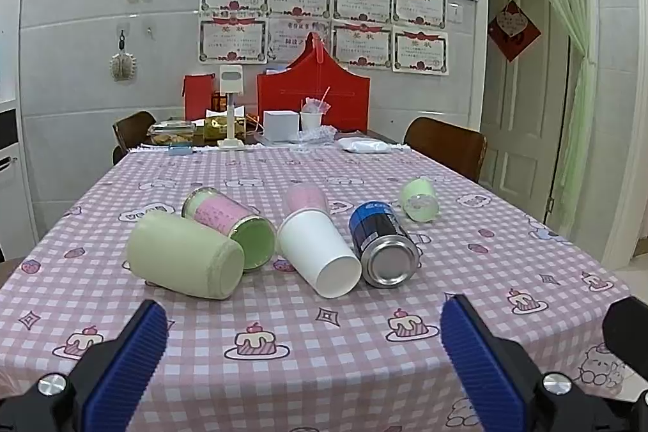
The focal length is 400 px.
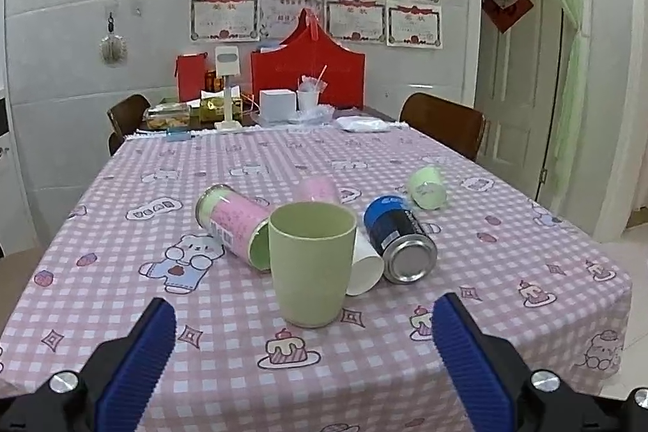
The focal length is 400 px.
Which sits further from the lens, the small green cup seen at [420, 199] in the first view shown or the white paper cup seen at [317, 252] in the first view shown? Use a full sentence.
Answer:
Depth comparison of the white paper cup seen at [317, 252] in the first view shown and the small green cup seen at [420, 199] in the first view shown: the farther is the small green cup.
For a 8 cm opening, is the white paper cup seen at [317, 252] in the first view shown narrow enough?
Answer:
yep
